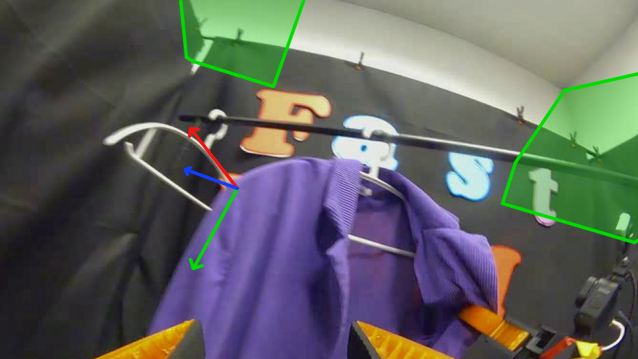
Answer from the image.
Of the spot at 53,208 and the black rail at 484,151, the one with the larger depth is the spot at 53,208.
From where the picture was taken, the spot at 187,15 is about 0.962m away.
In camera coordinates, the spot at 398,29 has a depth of 2.130m.
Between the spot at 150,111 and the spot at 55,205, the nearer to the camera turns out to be the spot at 55,205.
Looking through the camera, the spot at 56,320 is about 0.511m away.
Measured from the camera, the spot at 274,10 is 1.994m away.
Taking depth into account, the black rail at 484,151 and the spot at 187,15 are 1.161m apart.
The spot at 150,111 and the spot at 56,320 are 0.831m apart.
